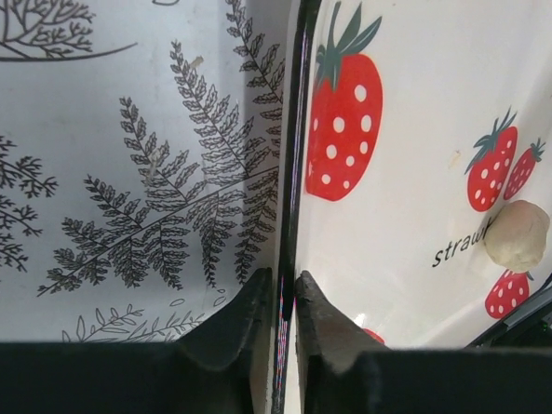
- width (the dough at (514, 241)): 38 millimeters
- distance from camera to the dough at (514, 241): 253 millimeters
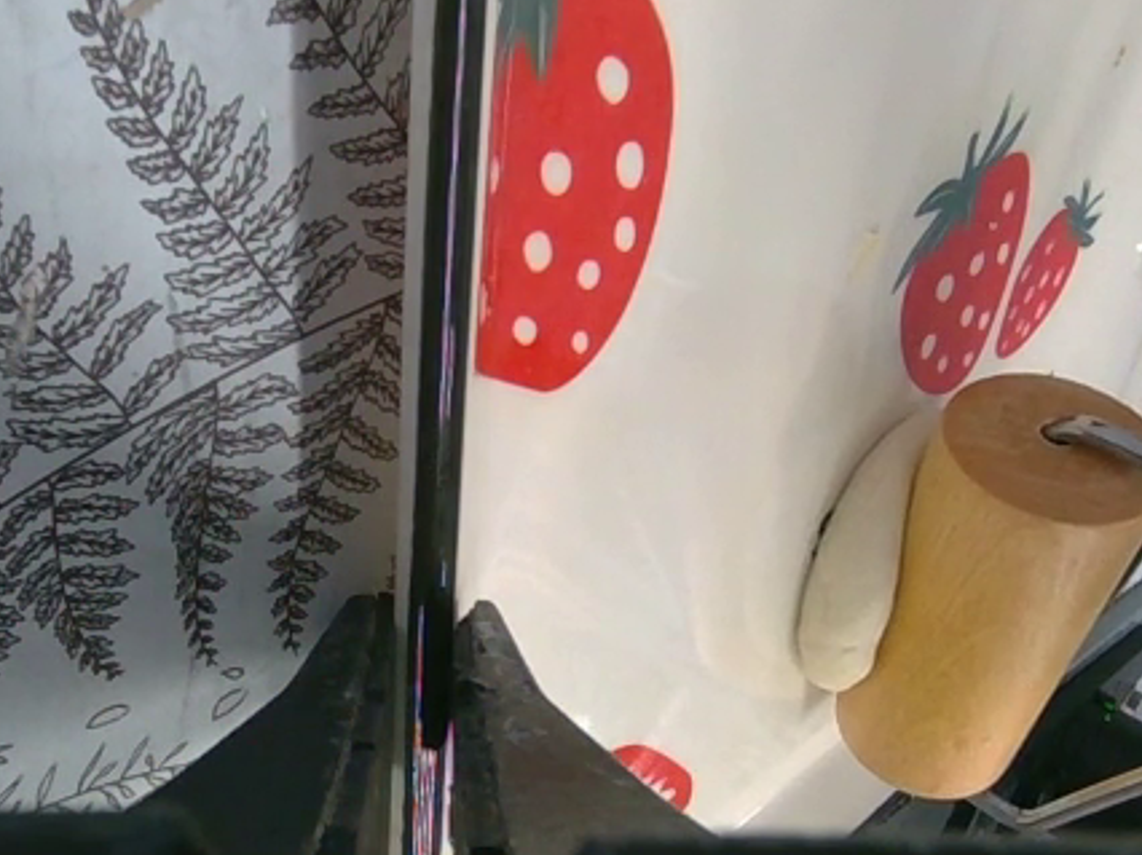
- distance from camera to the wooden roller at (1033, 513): 203 millimeters
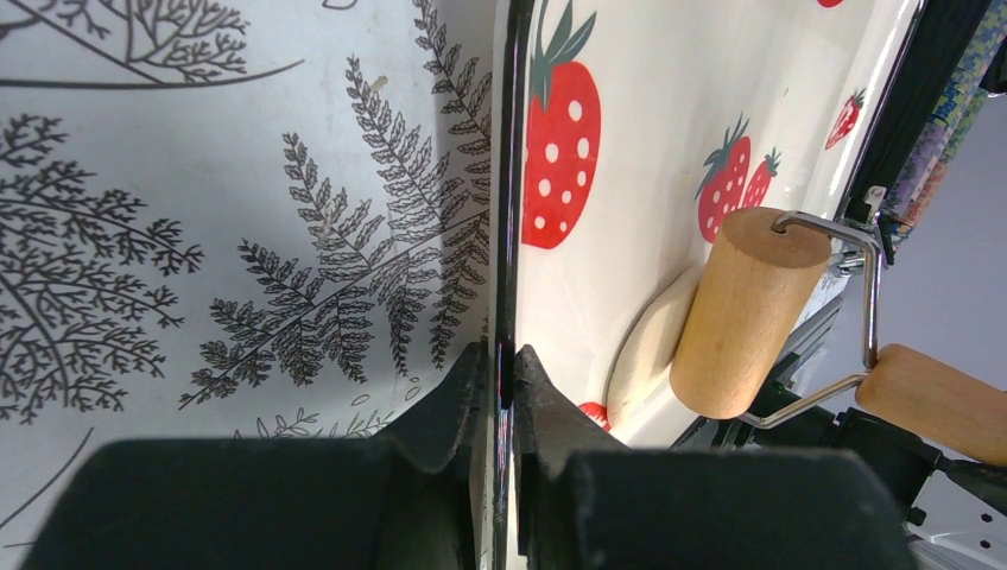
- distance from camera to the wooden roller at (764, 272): 188 millimeters
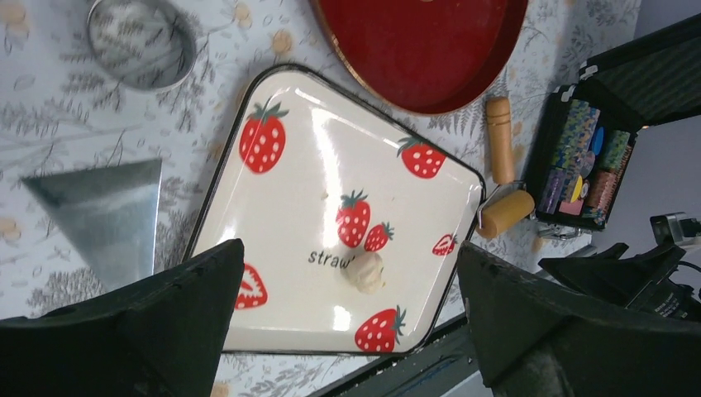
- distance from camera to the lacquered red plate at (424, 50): 381 millimeters
